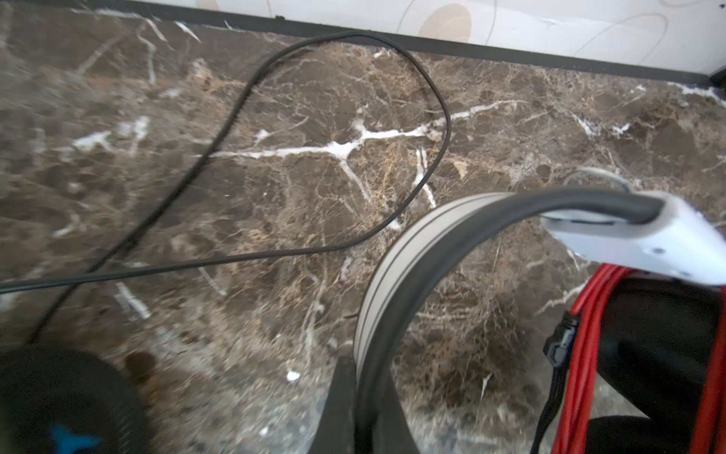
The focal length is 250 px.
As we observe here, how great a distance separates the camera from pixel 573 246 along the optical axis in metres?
0.10

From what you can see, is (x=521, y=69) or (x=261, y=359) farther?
(x=521, y=69)

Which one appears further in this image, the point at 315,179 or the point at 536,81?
the point at 536,81

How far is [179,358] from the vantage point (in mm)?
149

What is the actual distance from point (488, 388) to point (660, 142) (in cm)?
31.6

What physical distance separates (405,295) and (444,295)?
5.44 inches

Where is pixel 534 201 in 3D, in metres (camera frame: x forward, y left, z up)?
(0.071, -0.049, 0.007)

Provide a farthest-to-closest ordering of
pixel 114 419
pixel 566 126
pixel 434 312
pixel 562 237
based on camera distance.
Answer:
pixel 566 126 → pixel 434 312 → pixel 114 419 → pixel 562 237

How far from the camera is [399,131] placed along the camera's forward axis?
0.21 meters

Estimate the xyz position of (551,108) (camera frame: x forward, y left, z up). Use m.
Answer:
(0.251, -0.190, 0.110)

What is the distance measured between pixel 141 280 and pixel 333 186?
13.1 cm

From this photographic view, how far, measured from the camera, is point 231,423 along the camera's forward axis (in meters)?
0.15

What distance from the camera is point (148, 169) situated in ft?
0.55

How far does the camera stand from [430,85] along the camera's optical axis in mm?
220

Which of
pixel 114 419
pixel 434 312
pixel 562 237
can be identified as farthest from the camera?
pixel 434 312

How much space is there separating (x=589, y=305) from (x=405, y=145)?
0.15 meters

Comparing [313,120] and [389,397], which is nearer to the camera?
[389,397]

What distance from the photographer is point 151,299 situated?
0.15 metres

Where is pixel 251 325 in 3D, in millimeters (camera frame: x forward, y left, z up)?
(160, 68, -58)

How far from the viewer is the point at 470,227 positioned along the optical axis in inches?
2.70

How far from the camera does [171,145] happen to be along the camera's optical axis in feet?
0.56

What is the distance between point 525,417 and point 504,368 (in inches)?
1.33

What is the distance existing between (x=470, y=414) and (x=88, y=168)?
0.29 meters
